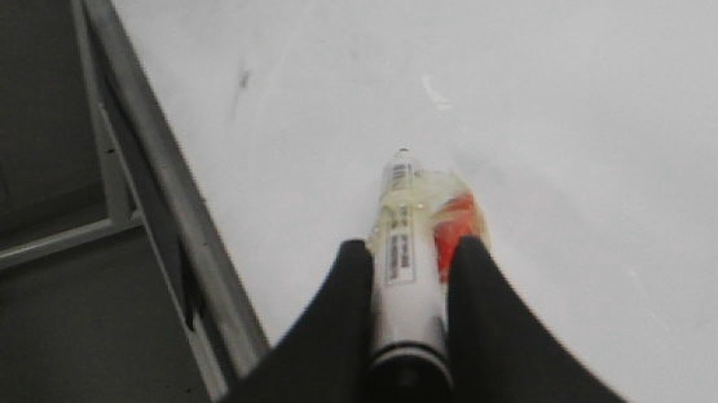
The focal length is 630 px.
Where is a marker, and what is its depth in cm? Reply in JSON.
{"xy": [409, 380], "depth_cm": 8.2}
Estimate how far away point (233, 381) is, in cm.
30.1
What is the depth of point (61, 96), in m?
1.026
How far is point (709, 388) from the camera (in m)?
0.206
